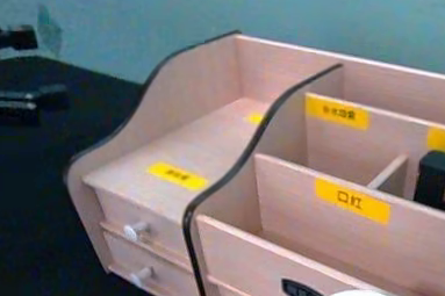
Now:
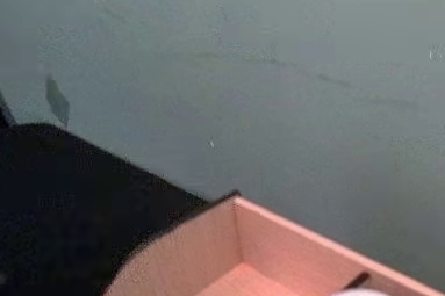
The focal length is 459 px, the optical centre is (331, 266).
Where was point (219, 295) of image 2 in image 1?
[228, 112]
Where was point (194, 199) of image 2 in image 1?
hidden
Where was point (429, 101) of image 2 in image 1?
out of view
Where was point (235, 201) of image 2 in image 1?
[236, 37]
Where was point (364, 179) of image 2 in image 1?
[331, 44]
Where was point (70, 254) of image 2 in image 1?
[86, 137]
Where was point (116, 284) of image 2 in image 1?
[158, 80]
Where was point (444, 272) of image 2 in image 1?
hidden
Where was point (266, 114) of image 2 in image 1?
[248, 1]
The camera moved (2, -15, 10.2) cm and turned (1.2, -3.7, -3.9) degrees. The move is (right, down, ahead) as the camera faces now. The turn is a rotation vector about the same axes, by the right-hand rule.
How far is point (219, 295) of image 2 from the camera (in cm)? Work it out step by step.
Same point in image 1: (228, 112)
Lens distortion: small
With the camera's turn undone = (228, 112) rotated by (-1.2, 3.7, 3.9) degrees = (269, 119)
Shift in y = 119 - 295 = -176 px
Pixels from centre = 119 - 266 = -147 px
Depth = (focal length * move down - pixels from centre * move ahead) / shift = (459 * (-15) - (-147) * 10.2) / (-176) = (-6885 - (-1499.4)) / (-176) = -5385.6 / (-176) = 30.6 cm
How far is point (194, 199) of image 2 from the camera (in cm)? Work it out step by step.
Same point in image 1: hidden, so can't triangulate
Depth by eye: about 55.0 cm
